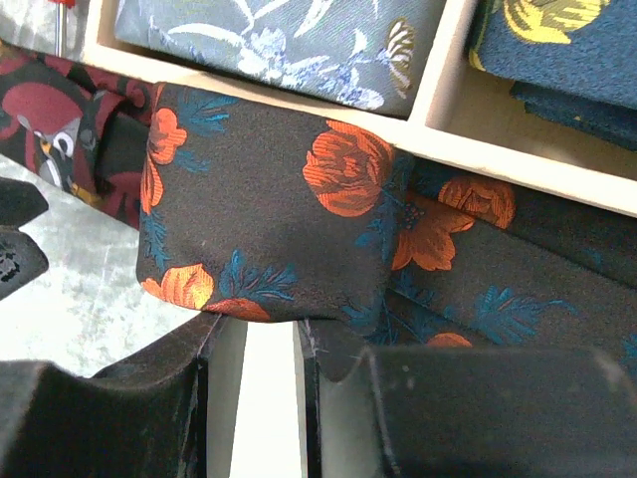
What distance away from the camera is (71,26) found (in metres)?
0.201

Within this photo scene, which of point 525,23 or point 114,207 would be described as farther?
point 114,207

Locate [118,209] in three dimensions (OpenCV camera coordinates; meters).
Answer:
(-0.093, -0.014, 0.195)

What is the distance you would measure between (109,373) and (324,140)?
0.220 ft

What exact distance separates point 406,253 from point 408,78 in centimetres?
5.8

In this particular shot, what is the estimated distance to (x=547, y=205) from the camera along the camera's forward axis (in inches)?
5.31

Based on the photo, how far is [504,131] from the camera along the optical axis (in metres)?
0.138

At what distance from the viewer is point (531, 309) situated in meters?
0.133

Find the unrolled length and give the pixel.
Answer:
(533, 289)

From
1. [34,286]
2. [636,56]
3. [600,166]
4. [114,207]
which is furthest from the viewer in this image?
[34,286]

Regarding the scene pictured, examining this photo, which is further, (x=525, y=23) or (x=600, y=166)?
(x=600, y=166)

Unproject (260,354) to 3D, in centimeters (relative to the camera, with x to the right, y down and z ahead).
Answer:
(-2.5, 4.9, 18.4)

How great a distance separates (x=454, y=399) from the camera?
3.2cm

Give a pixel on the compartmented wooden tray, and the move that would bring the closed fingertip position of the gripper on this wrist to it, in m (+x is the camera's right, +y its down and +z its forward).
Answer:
(514, 169), offset (0.059, -0.033, -0.052)

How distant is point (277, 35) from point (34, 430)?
97 millimetres

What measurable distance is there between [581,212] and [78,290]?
22.7 cm

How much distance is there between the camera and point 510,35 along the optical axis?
0.099m

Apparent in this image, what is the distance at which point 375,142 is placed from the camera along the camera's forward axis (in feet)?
0.341

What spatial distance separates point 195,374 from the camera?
0.239 ft
